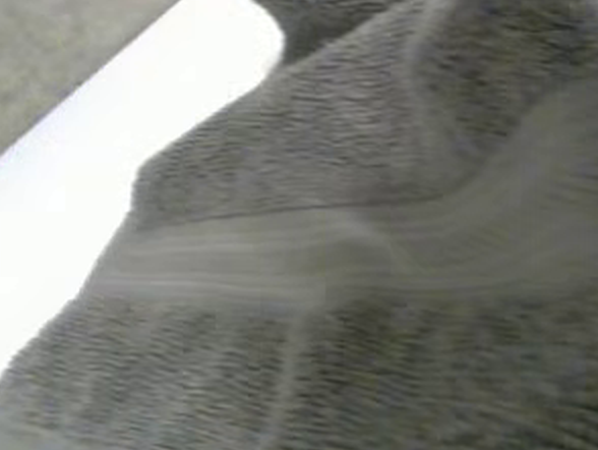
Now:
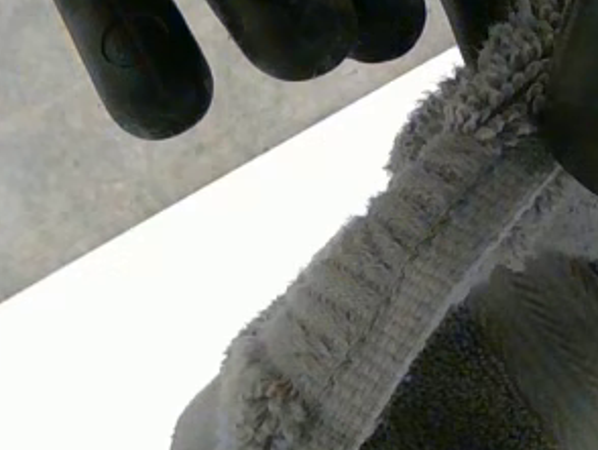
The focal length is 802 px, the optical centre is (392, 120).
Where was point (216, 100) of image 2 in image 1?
[10, 42]
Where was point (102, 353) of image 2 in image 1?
out of view
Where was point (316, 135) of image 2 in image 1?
[128, 56]
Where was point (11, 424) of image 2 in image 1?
out of view
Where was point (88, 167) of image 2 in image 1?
out of view
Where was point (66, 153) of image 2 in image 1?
out of view
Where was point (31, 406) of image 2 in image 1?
out of view
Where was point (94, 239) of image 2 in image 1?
out of view
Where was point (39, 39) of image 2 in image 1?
out of view
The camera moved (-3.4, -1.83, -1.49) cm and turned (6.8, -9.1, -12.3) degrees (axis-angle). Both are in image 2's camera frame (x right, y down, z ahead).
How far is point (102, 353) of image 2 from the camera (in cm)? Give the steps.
In image 1: out of view, so can't triangulate
Depth by eye ≈ 45.6 cm
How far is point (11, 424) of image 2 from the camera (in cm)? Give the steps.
In image 1: out of view, so can't triangulate
Depth by eye ≈ 42.3 cm
